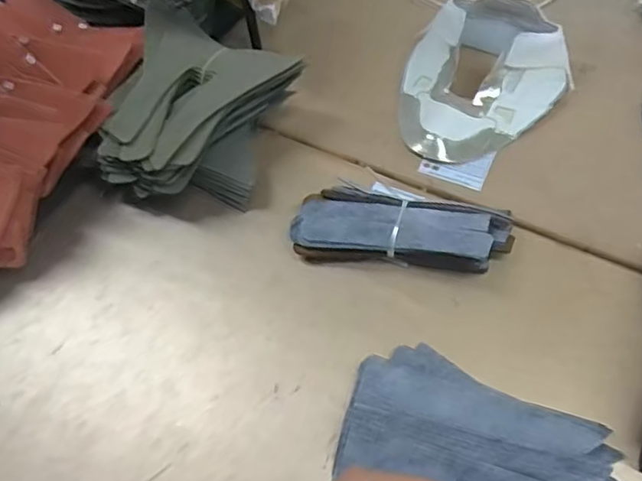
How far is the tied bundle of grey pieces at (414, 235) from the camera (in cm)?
58.0
